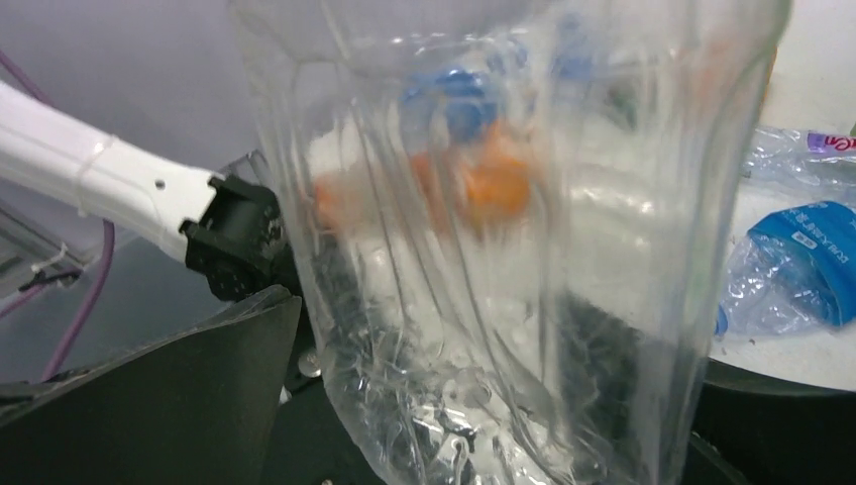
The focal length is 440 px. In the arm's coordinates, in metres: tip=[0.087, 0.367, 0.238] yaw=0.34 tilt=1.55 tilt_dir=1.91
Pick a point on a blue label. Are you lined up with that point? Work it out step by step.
Blue label: pixel (816, 226)
Going straight down, the gripper lands at: (505, 455)
Gap right in the image ≈ 0.255 m
Gap up in the image ≈ 0.133 m
Image right, in the arm's axes = (cos(yaw), sin(yaw)) = (cos(0.34), sin(0.34)) = (0.943, 0.333)
Image up, in the arm's axes = (-sin(yaw), cos(yaw)) = (-0.333, 0.943)
Move = gap right × image right + gap up × image up = 0.255 × (0.943, 0.333) + 0.133 × (-0.333, 0.943) = (0.196, 0.210) m
Goal = tip + move = (0.087, 0.367) + (0.196, 0.210) = (0.283, 0.577) m
Distance to move = √(0.196² + 0.210²) = 0.287 m
Lined up (within 0.02 m)? 0.287 ≥ 0.02, so no
